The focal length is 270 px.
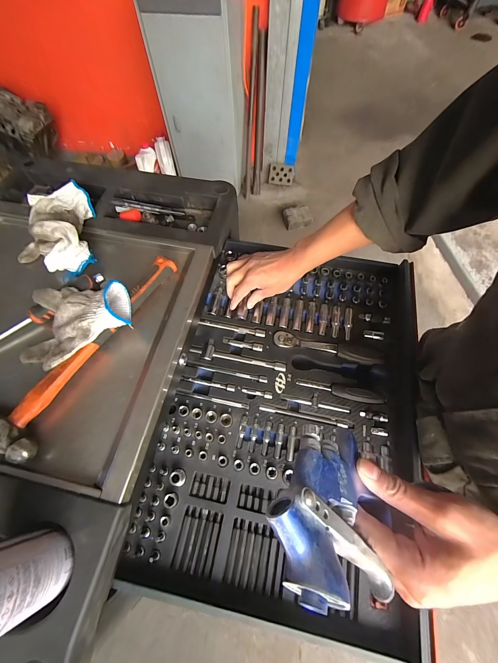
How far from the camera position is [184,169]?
65.27 inches

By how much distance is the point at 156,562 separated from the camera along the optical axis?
1.167ft

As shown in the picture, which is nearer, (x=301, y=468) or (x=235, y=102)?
(x=301, y=468)

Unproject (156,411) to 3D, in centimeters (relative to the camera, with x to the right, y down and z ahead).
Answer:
(-11.5, 9.9, 33.5)

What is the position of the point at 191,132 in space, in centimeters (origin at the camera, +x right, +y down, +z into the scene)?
(-32.5, -112.9, 152.4)

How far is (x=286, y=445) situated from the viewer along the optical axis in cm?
42.2

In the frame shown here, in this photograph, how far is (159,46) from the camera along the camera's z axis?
1218 mm

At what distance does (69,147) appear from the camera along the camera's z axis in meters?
2.023

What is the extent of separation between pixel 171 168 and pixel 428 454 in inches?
75.86

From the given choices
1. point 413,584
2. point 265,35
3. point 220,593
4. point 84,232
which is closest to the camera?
point 413,584

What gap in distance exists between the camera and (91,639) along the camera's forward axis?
268 millimetres

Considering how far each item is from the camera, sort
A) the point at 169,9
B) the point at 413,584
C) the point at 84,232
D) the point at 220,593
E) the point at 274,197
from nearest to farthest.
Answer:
the point at 413,584 → the point at 220,593 → the point at 84,232 → the point at 169,9 → the point at 274,197

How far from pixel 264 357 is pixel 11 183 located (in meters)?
0.599

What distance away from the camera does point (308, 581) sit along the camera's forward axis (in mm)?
146

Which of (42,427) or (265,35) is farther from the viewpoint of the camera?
(265,35)

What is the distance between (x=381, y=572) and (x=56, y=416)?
0.389 meters

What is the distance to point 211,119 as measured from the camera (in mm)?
1504

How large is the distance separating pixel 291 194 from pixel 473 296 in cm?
129.1

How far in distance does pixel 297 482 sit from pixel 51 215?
0.511 meters

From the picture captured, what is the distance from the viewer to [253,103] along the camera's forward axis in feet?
5.123

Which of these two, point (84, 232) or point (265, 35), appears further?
point (265, 35)

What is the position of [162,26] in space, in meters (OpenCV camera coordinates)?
(-0.373, -1.326, 1.169)

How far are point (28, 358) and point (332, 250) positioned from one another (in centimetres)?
46.1
